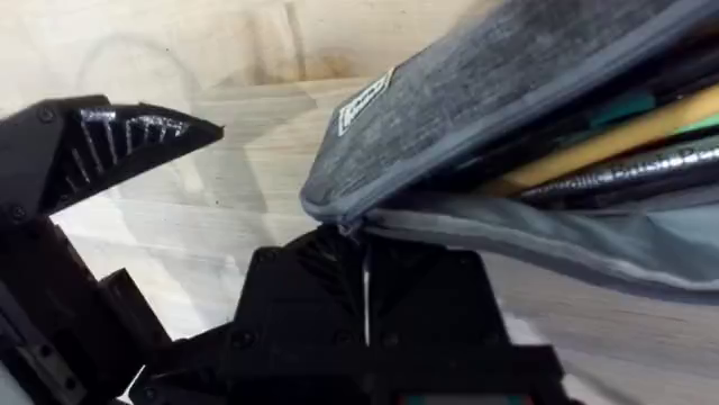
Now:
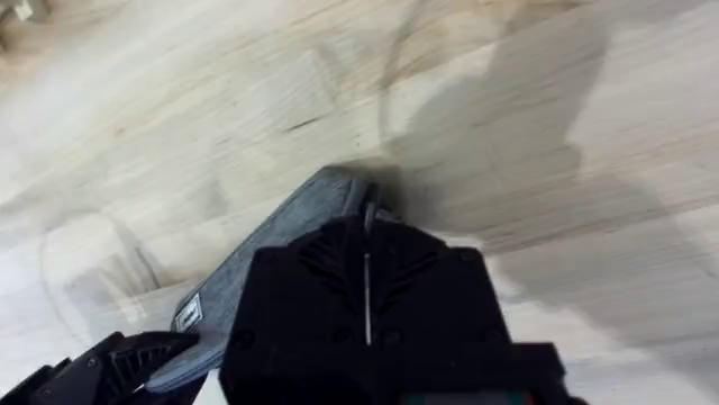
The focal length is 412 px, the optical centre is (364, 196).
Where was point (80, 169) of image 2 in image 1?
out of view
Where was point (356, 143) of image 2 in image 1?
out of view
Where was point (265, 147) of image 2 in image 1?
out of view
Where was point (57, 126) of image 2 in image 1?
out of view
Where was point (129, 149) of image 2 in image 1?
out of view
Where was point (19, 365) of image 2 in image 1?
hidden
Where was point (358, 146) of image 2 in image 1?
out of view
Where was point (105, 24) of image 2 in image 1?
out of view
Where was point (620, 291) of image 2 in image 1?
out of view
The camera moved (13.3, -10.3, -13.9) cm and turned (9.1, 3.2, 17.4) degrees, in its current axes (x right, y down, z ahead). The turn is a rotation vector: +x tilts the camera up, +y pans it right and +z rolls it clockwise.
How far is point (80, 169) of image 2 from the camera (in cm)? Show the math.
In image 1: out of view, so can't triangulate
Estimated depth: about 38.6 cm
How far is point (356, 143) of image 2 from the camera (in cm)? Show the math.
In image 1: out of view, so can't triangulate
Estimated depth: about 29.8 cm
